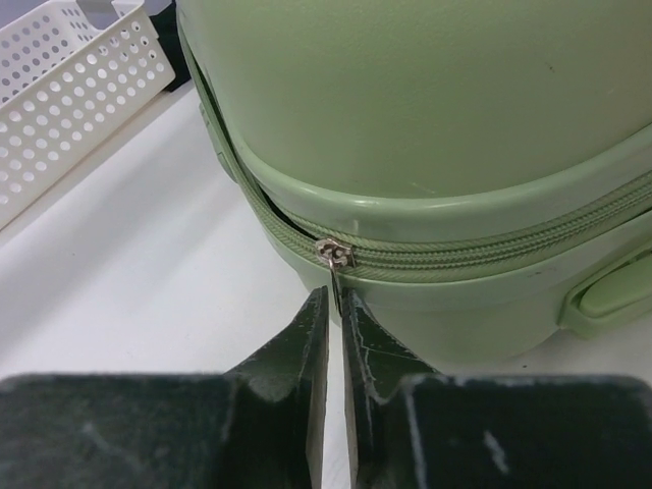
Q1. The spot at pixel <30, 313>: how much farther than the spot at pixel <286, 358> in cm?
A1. 25.3 centimetres

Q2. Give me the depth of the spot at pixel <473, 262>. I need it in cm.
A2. 12.9 centimetres

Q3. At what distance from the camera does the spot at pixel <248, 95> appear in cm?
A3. 12.6 centimetres

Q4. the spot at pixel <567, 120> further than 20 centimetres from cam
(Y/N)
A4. N

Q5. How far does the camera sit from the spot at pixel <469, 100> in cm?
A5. 9.7 centimetres

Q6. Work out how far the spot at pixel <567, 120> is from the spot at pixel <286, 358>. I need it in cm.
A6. 8.5 centimetres

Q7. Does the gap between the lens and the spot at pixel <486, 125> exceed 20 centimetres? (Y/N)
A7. N

